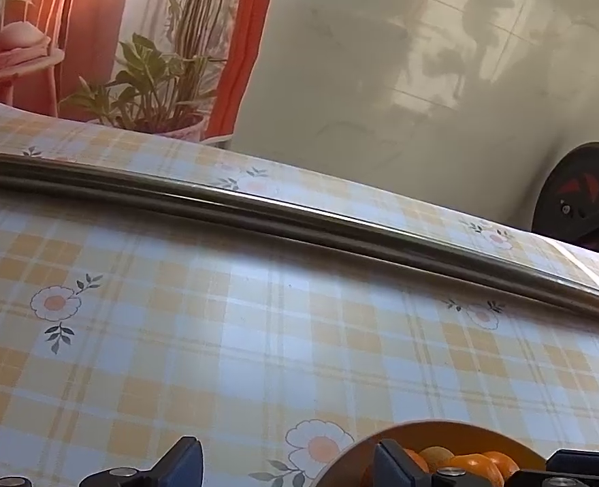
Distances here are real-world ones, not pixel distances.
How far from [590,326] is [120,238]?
43.4 cm

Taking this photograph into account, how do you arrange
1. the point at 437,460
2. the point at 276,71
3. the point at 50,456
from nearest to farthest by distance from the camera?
the point at 50,456, the point at 437,460, the point at 276,71

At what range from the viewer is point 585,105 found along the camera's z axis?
143.2 centimetres

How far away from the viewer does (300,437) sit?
0.826 feet

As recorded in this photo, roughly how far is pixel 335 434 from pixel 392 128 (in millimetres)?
1352

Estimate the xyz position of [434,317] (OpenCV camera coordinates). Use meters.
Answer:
(0.103, 0.055, 0.376)

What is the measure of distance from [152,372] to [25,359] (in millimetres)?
71

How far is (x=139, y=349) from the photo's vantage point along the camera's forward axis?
270 mm

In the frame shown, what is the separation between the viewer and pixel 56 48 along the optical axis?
0.789 meters

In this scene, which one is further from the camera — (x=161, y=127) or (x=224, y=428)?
(x=161, y=127)

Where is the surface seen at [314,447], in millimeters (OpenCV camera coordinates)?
(8, 105, 249)

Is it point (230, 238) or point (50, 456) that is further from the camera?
point (230, 238)

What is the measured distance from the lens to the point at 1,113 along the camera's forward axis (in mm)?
479

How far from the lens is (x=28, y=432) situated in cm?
20.5

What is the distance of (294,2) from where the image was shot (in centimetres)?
126.9

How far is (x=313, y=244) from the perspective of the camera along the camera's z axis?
39.9cm

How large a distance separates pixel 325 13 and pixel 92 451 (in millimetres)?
1320

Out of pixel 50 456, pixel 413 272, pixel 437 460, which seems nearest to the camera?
pixel 50 456

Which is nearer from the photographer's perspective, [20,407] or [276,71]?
[20,407]

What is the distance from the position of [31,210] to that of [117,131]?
179 millimetres

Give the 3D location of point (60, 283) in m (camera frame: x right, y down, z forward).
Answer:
(-0.148, 0.021, 0.292)

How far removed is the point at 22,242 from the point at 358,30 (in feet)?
4.036

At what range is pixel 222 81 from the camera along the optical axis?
1.134 metres
